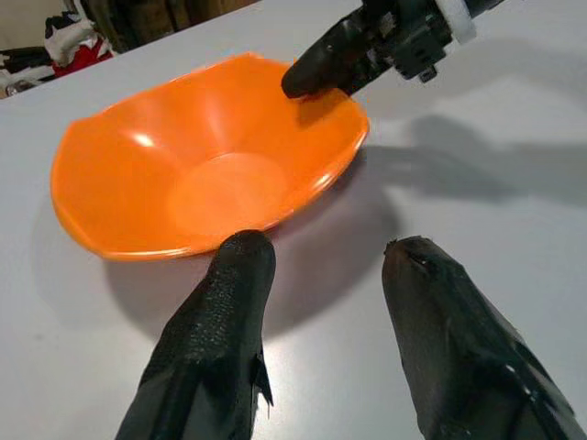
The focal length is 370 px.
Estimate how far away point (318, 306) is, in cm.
20.7
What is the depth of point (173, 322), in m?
0.066
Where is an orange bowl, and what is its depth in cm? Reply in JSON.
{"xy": [206, 156], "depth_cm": 31.5}
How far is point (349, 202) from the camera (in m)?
0.257
